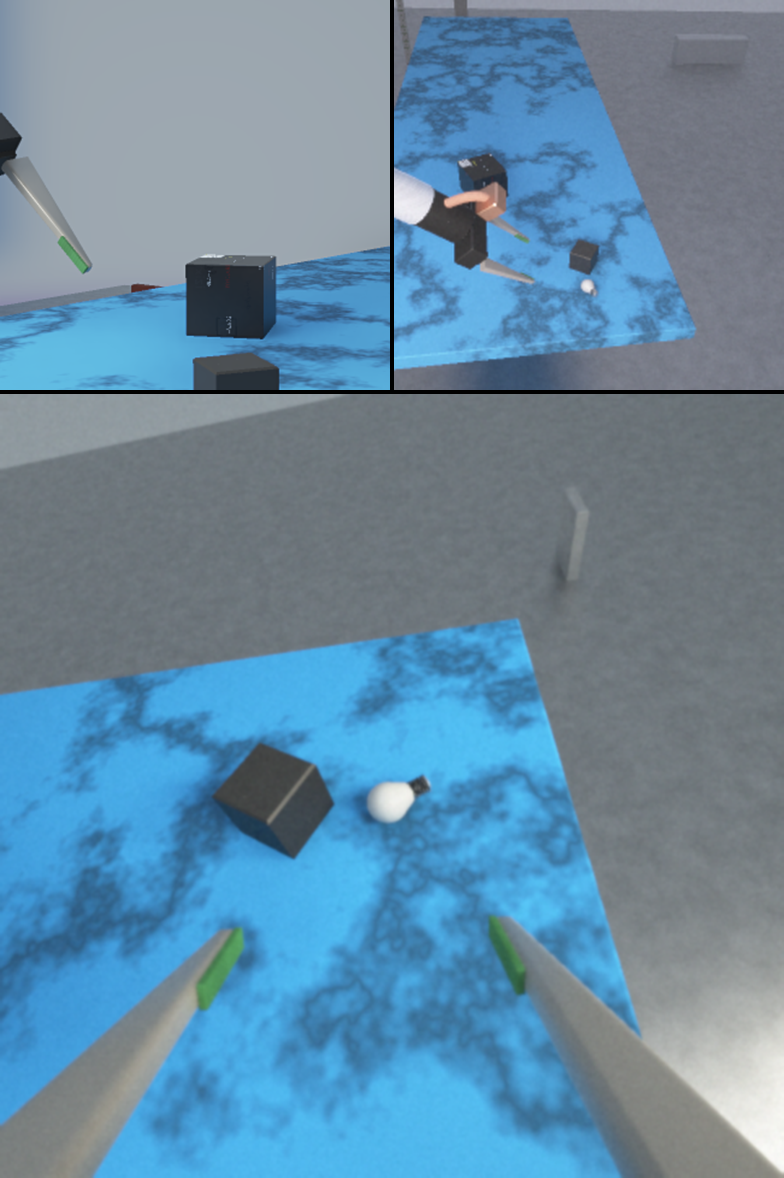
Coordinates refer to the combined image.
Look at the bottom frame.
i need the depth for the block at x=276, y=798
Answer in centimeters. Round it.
24 cm
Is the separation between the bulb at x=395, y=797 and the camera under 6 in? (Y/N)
N
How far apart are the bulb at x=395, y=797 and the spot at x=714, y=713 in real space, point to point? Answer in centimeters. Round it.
140 cm
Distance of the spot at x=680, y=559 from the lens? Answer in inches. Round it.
68 in
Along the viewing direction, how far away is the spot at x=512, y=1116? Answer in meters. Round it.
0.19 m
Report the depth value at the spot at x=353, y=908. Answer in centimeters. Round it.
25 cm
